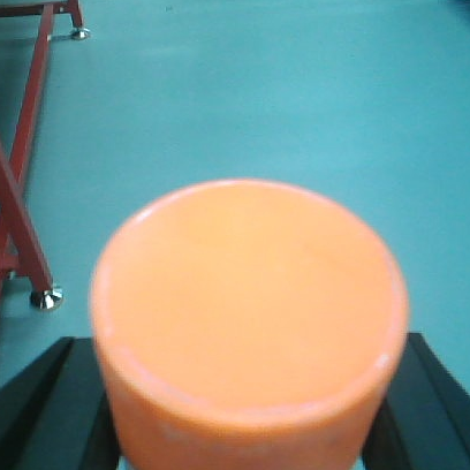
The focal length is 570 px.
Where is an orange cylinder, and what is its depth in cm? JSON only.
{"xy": [249, 294], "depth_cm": 9.9}
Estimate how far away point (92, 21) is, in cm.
242.7
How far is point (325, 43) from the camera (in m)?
2.26
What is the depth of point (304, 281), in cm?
9.9
